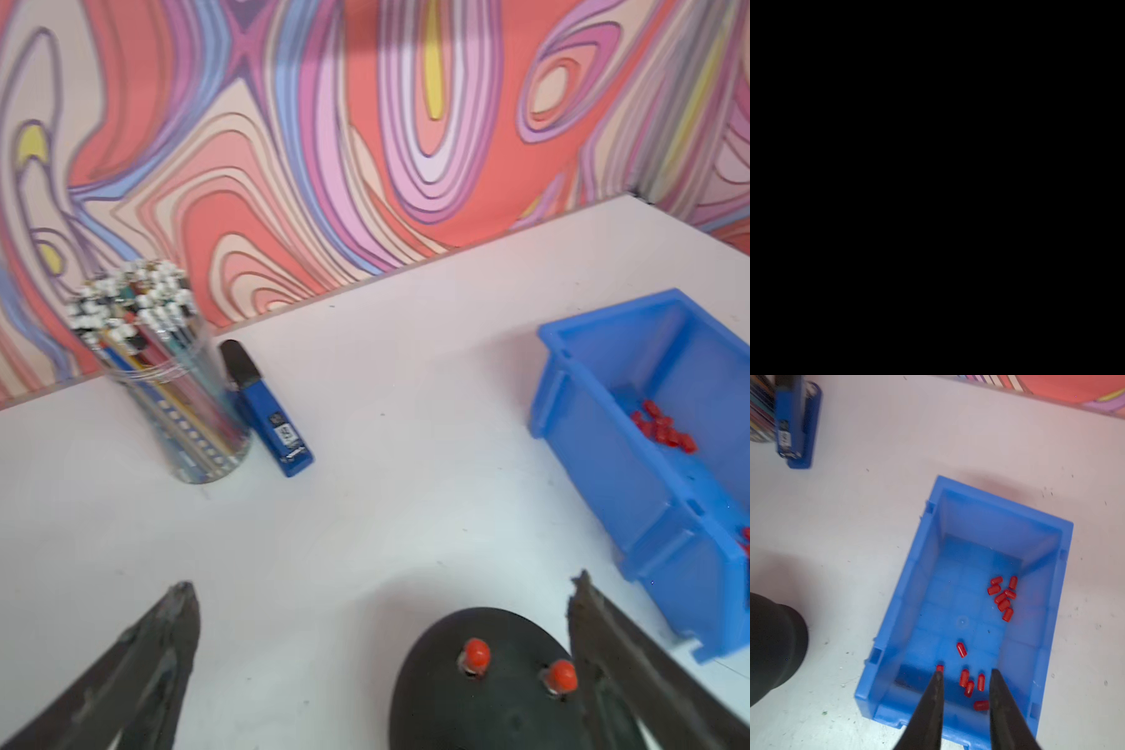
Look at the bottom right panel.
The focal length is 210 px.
fingertips to the screw protection sleeves seen at <1002, 599> under 4 inches?
1. Yes
2. No
-> 2.
